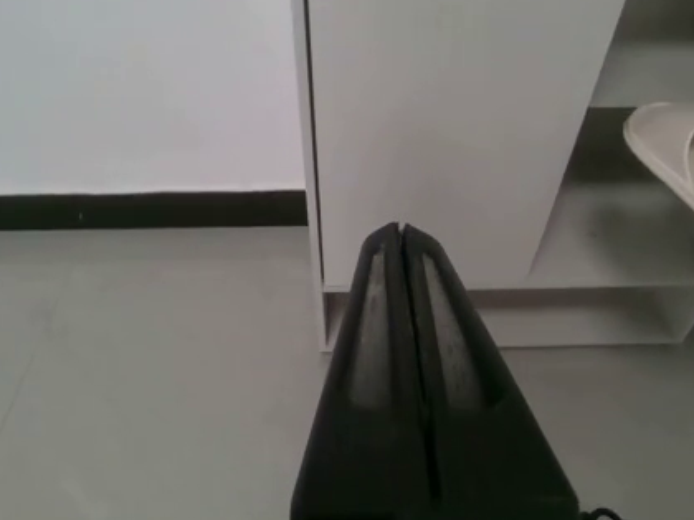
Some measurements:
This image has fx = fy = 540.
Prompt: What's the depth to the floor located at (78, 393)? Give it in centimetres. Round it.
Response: That's 57 centimetres.

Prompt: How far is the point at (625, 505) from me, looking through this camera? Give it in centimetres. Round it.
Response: About 50 centimetres.

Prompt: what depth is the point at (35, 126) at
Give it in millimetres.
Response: It's about 606 millimetres away.

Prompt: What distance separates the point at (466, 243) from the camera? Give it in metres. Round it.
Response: Close to 0.47 metres.

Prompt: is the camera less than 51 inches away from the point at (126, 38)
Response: Yes.

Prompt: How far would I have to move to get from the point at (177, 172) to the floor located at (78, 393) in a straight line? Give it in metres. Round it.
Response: 0.27 metres

